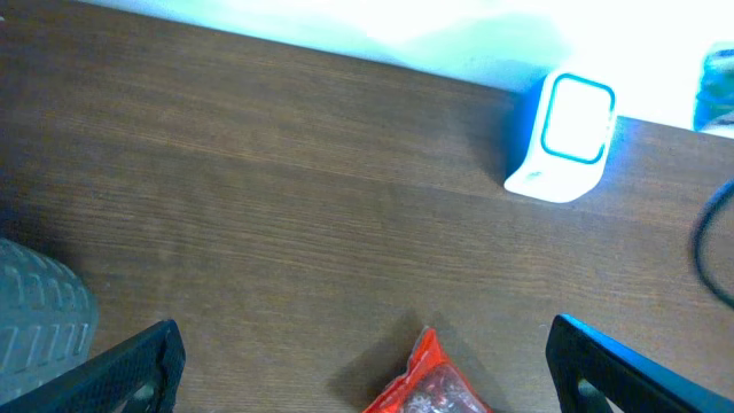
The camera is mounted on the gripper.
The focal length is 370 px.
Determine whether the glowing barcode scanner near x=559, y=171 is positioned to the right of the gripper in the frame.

Yes.

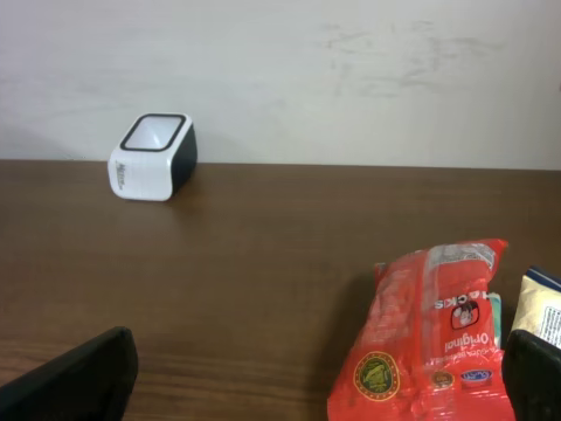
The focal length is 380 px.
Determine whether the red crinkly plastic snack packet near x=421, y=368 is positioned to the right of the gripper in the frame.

Yes.

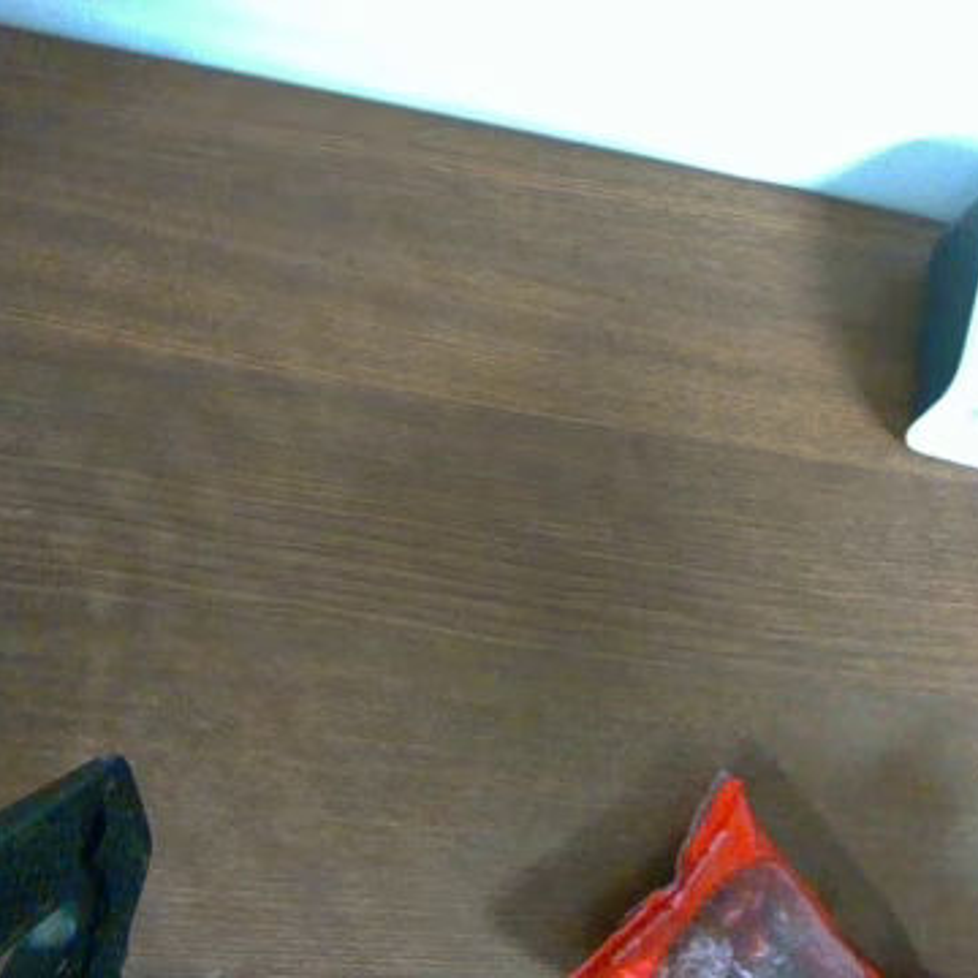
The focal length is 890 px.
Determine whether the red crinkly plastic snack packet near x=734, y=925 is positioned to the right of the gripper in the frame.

Yes.

